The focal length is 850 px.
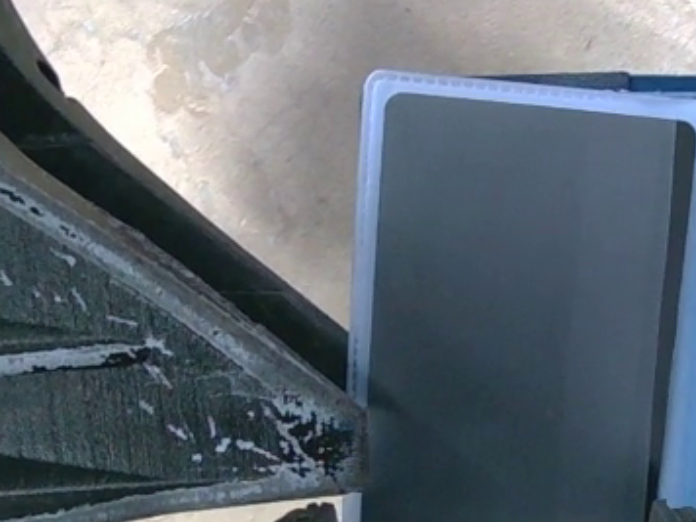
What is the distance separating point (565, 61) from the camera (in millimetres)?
175

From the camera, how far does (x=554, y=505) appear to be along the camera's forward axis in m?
0.139

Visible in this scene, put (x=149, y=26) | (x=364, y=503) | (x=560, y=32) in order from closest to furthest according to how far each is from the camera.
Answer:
(x=364, y=503) → (x=560, y=32) → (x=149, y=26)

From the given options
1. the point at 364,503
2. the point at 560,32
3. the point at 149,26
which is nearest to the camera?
the point at 364,503

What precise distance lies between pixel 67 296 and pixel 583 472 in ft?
0.277

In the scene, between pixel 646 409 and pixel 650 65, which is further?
pixel 650 65

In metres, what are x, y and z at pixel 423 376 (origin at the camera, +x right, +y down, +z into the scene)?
(0.013, 0.019, 0.142)

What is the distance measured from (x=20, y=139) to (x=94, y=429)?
0.050m

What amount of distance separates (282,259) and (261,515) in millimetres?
69

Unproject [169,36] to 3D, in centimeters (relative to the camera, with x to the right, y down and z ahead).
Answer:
(-4.9, -6.3, 26.1)

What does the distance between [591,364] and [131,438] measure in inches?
2.84

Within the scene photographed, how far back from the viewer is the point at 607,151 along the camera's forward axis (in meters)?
0.136

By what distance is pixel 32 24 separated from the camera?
1.013 ft

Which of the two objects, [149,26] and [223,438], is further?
[149,26]

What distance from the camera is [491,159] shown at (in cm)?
13.9

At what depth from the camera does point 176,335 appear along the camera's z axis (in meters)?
0.123

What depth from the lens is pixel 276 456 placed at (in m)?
0.125

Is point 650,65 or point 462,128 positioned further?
point 650,65

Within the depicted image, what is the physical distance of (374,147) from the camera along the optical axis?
143 millimetres

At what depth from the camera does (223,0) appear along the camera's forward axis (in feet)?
0.808

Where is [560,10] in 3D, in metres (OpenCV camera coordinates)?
(0.044, -0.052, 0.176)

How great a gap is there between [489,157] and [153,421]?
0.215 feet

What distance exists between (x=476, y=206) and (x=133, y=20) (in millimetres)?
168
